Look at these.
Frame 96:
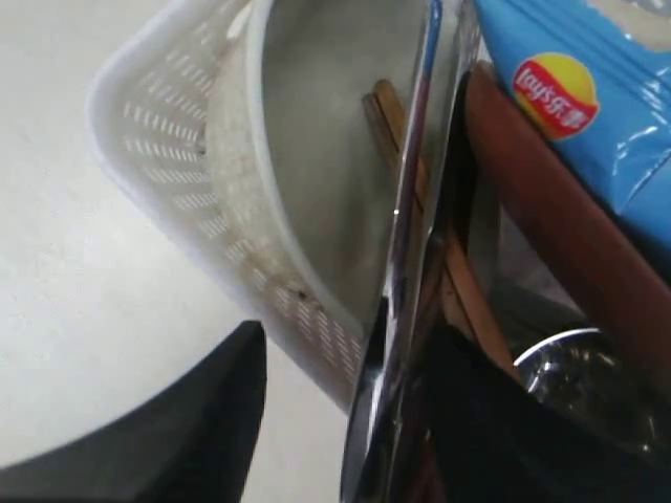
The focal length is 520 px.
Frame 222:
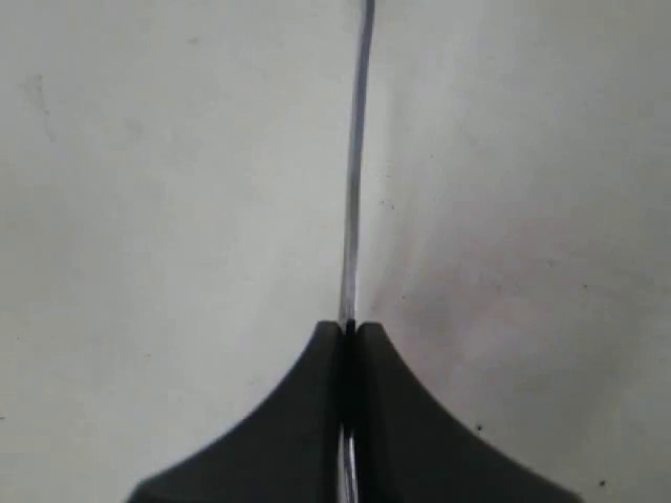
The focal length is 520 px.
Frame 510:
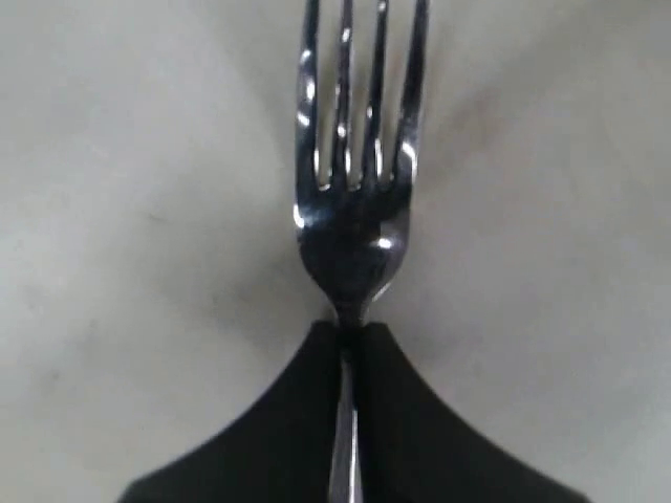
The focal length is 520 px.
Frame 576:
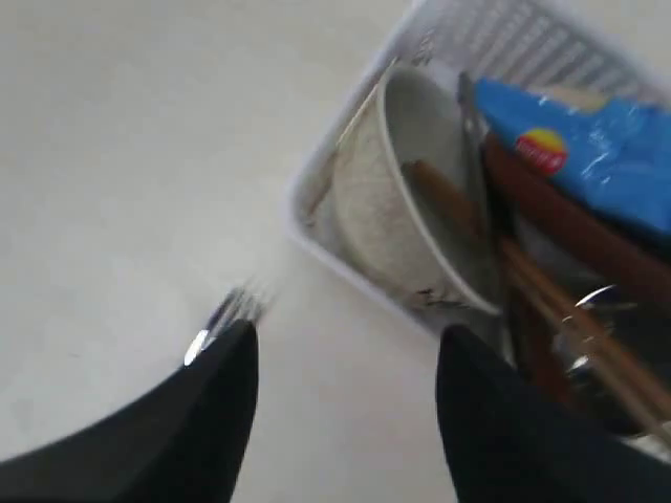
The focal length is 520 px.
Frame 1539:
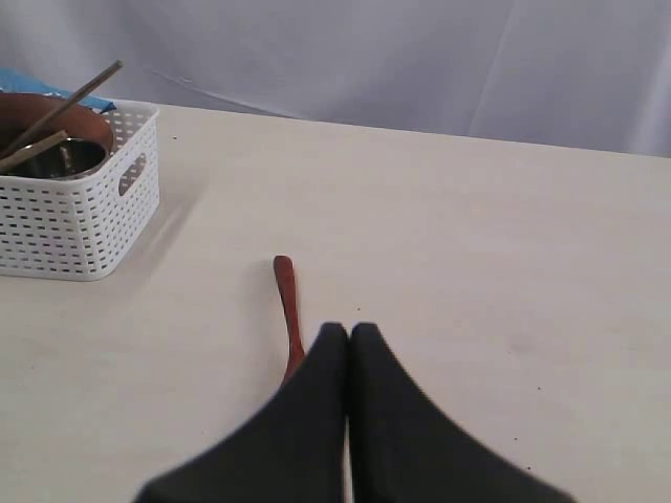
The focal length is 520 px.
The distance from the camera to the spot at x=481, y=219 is 50.8cm.
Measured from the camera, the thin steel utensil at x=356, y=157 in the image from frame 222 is 16.6cm away.
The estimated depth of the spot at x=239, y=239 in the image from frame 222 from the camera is 17.4cm.
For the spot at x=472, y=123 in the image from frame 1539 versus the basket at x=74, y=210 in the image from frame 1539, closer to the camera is the basket at x=74, y=210 in the image from frame 1539.
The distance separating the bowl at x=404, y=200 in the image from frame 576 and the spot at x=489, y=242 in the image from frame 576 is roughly 6.8cm.
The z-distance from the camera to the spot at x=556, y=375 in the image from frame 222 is 15.5cm.
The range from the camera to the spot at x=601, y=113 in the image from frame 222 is 15.1cm.
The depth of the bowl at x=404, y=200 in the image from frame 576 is 20.4cm.
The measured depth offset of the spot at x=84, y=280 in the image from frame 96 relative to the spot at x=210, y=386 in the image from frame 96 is 12.6cm.
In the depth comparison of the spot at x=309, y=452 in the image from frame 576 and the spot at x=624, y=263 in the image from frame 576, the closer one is the spot at x=624, y=263 in the image from frame 576.
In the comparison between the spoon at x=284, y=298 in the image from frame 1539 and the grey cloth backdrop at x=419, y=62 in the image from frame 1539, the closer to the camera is the spoon.
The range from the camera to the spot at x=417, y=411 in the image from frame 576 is 30.4cm.
